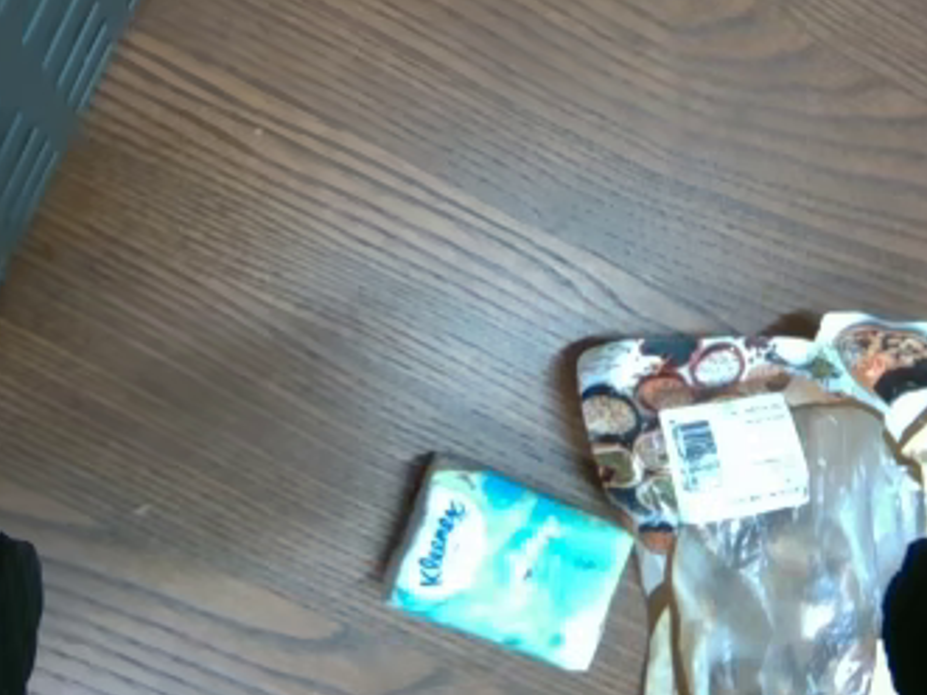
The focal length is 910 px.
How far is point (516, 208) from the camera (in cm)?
34.8
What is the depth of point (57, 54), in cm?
25.5
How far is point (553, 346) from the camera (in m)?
0.348
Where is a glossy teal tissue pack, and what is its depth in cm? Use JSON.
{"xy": [508, 561], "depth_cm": 30.9}
